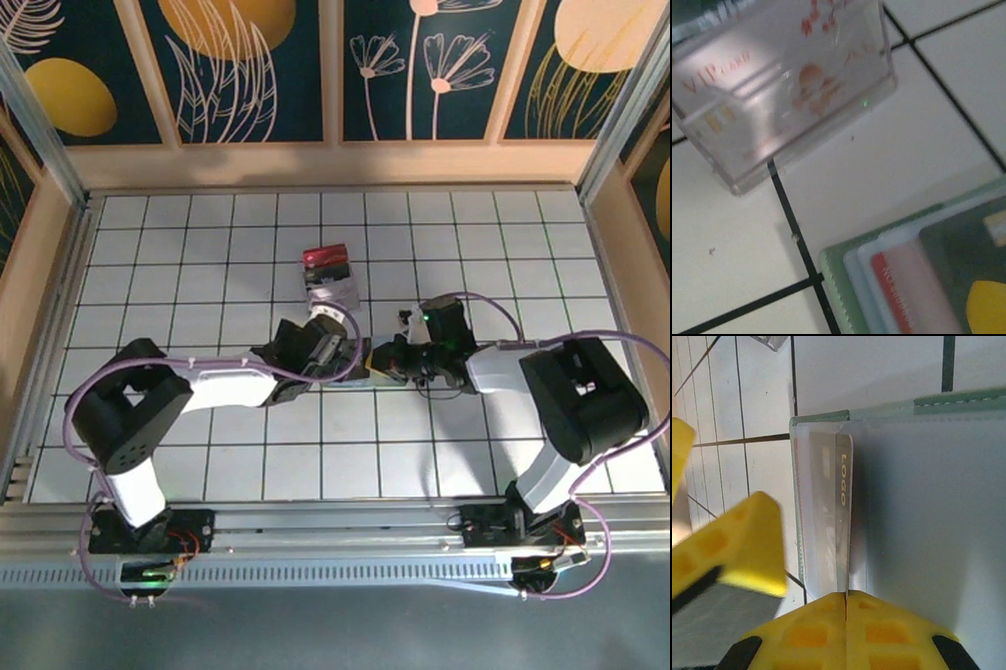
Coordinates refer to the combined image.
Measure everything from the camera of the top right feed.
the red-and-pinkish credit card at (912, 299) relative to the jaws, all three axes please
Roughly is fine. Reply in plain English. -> Head 38 millimetres to the right, 20 millimetres down and 17 millimetres forward.
